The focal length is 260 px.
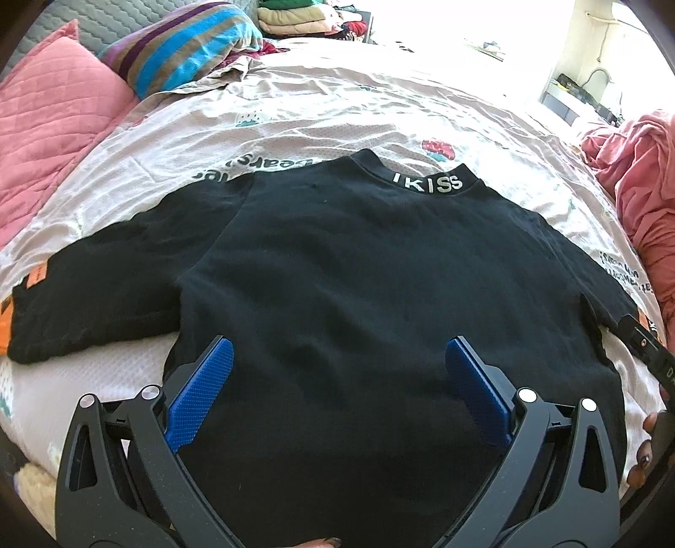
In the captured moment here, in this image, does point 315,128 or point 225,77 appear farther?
point 225,77

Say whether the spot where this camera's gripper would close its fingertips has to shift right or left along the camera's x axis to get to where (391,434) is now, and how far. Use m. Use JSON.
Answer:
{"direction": "right", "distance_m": 0.030}

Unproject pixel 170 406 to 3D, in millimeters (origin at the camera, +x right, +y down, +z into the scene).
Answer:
(-52, 43, 61)

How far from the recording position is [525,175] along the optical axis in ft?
1.163

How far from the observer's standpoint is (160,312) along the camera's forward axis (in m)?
0.144

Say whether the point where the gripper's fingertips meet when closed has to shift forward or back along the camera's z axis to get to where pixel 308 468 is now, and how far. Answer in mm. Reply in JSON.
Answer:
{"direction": "back", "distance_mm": 27}

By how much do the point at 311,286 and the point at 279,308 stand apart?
29 millimetres

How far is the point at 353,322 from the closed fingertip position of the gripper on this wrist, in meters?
0.041

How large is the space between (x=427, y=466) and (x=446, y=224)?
0.212 metres

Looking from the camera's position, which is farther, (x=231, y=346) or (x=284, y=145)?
(x=284, y=145)

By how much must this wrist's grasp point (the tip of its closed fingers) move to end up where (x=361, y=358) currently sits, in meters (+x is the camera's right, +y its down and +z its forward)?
(0.015, 0.021, 0.022)

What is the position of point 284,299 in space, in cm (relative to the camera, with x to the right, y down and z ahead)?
(-3.6, 2.1, 17.4)

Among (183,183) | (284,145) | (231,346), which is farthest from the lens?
(284,145)

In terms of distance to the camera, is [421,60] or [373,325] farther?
[421,60]

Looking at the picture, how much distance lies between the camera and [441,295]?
194mm

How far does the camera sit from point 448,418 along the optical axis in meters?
0.127

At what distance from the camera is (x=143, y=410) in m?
0.053

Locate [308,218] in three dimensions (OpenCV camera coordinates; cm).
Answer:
(-2.4, -4.2, 21.6)

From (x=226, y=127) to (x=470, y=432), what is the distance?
43.6 cm

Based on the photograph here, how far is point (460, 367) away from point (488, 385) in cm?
2.1

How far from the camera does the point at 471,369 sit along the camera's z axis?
83mm

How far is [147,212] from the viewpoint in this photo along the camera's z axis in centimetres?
20.6

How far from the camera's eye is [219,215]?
203 millimetres

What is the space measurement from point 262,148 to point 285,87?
0.259 meters

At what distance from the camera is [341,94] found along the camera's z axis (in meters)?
0.422

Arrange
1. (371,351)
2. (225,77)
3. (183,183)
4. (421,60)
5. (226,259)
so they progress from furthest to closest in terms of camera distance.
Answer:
(421,60) → (225,77) → (183,183) → (226,259) → (371,351)

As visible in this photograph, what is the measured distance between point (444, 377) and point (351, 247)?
4.77 inches
